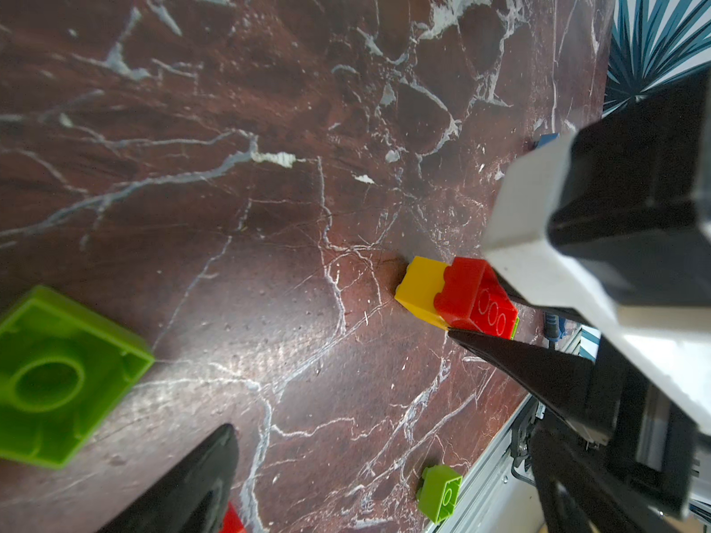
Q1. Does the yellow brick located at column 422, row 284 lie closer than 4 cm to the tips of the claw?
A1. No.

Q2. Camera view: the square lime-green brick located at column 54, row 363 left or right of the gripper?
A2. Left.

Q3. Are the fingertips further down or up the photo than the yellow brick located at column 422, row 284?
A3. Down.

